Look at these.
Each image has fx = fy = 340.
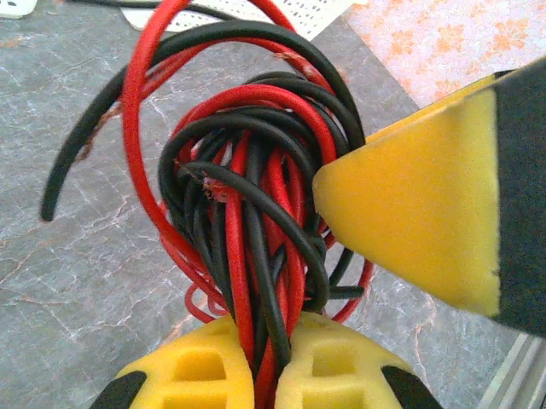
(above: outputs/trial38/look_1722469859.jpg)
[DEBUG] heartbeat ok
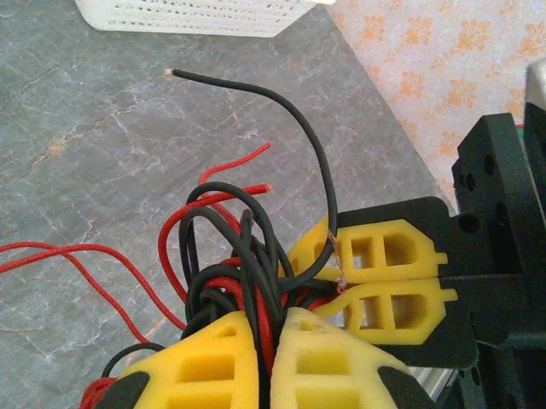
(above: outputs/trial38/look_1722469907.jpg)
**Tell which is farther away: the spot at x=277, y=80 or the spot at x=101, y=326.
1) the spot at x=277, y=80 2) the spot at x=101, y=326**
1

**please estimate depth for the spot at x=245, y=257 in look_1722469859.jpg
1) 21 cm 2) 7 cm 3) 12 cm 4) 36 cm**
2

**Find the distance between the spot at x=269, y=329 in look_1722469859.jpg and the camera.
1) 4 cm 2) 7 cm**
2

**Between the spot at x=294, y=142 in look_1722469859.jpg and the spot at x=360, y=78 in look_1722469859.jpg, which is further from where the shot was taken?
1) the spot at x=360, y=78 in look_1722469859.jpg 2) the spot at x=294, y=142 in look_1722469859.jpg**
1

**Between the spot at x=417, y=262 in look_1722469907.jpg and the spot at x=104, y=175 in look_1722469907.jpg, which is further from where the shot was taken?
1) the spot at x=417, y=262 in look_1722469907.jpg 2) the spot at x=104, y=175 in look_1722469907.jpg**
2

